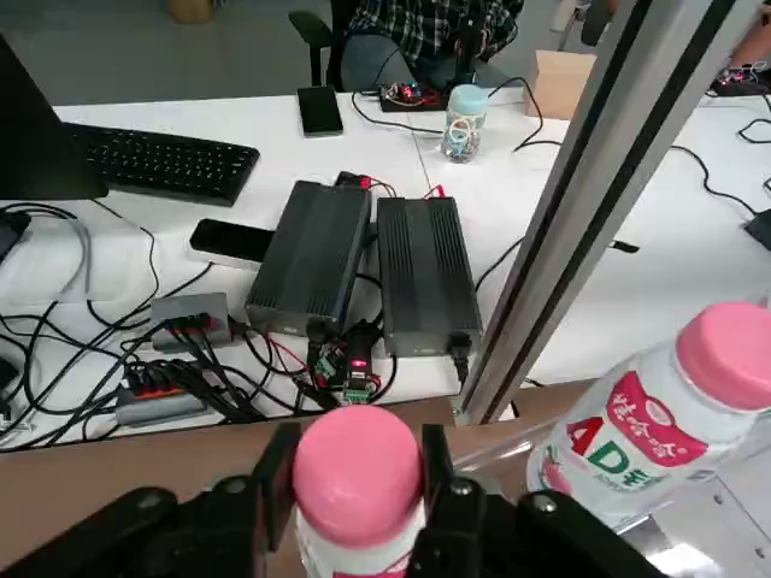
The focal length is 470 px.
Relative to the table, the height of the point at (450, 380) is zero inches.
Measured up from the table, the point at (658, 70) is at seventeen inches.
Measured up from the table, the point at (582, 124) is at sixteen inches.
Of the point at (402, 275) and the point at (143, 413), the point at (402, 275) is higher.
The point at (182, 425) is zero inches above the table.
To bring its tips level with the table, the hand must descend fifteen inches.
